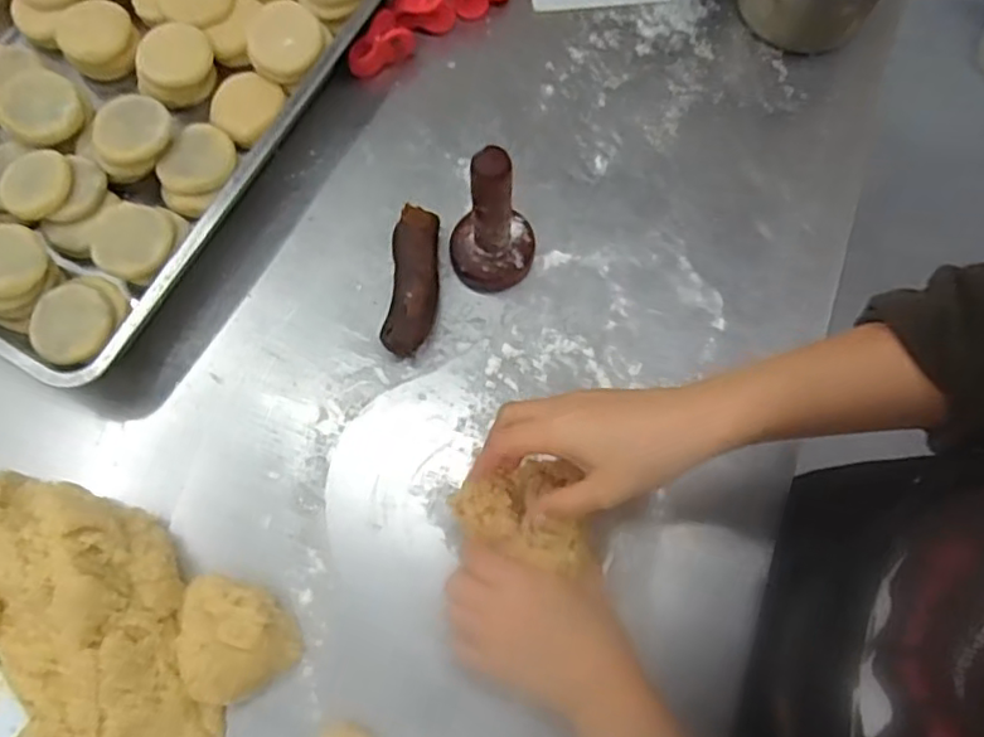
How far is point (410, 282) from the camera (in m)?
0.551
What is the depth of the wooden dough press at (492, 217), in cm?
52.5
